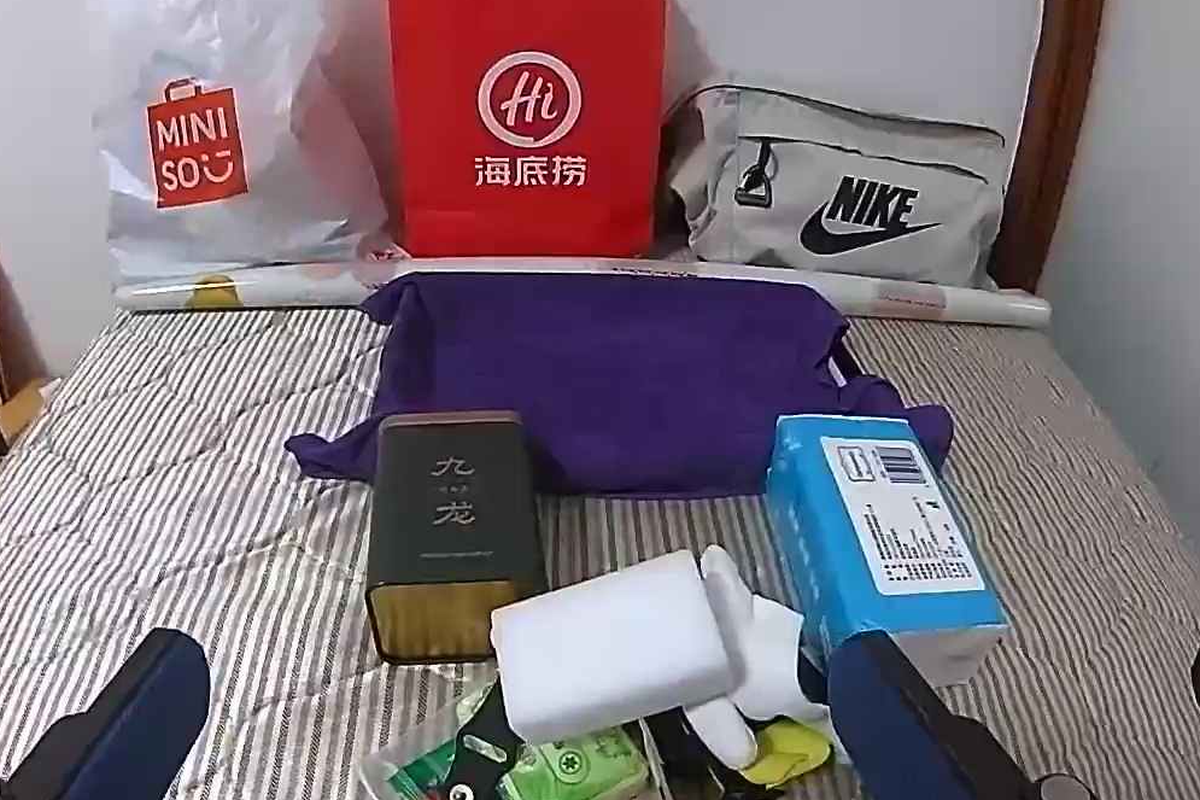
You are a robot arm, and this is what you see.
Q: What's smaller in real life, the dark tin box located at 456,538 or the white plastic shopping bag located at 211,104?
A: dark tin box
Q: Assuming the blue tissue pack stays put, should the purple cloth located at 604,384 be carried down or up in the picture to reach it?
A: down
Q: The blue tissue pack doesn't move. Which way, right or left, does the green sachet packet need to travel in the image to reach it?
A: right
Q: Given the blue tissue pack, is the purple cloth located at 604,384 left or right of it in the image?
A: left
Q: relative to the purple cloth located at 604,384, is the white plastic shopping bag located at 211,104 left or right in the picture?
A: left
Q: Does the white foam block located at 609,655 lie closer to the camera than the purple cloth located at 604,384, or farther from it?
A: closer
